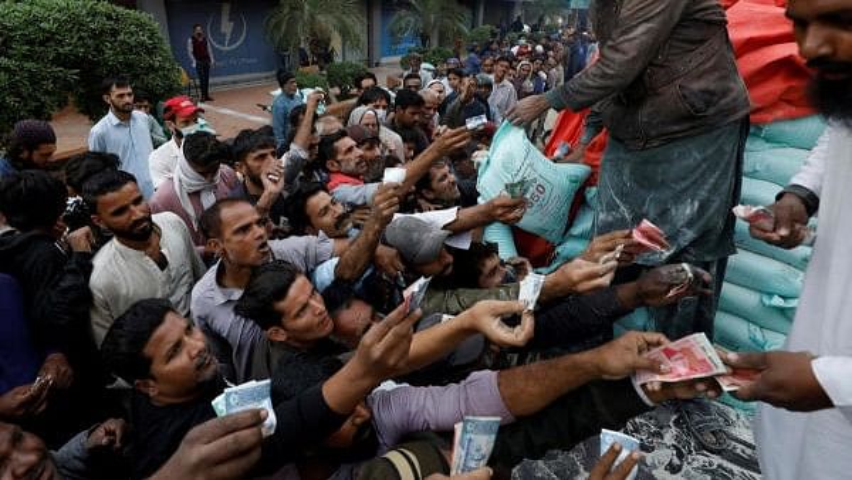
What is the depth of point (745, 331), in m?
3.064
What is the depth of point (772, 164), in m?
3.016
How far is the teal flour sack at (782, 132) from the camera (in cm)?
295.5
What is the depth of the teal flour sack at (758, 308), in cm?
301.6
